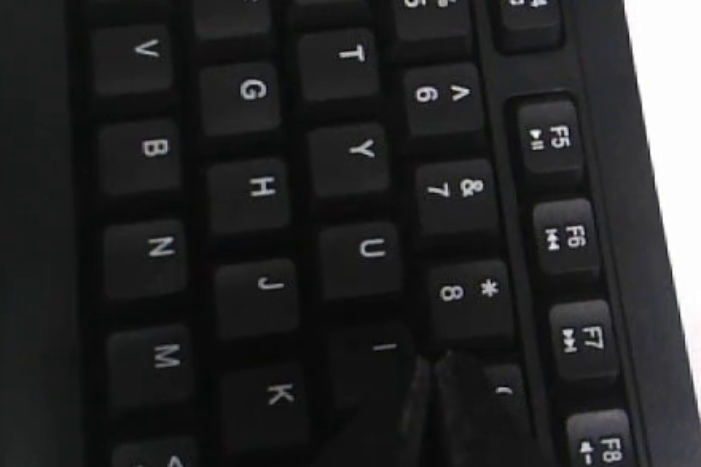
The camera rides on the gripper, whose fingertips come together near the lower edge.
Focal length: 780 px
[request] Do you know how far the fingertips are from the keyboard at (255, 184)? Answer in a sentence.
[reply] That's about 5.8cm.
